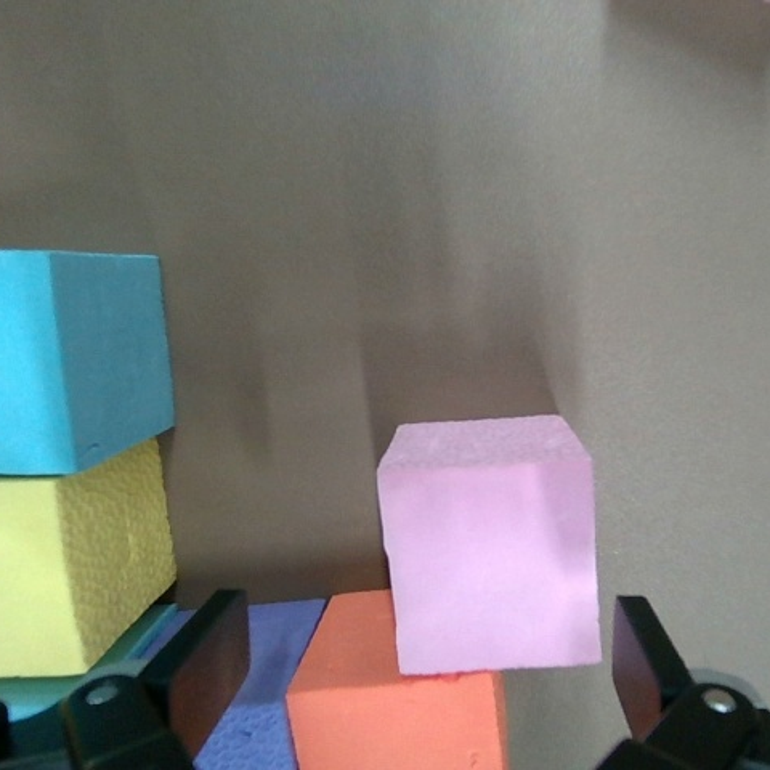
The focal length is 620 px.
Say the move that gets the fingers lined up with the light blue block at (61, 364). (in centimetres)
left 9.9, then up 6.9
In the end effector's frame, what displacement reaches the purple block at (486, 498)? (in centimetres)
right 1.4, then up 3.6, then back 0.5
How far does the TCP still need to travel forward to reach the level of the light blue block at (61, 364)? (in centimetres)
0.6
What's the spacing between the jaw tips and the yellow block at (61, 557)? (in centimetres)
10.7
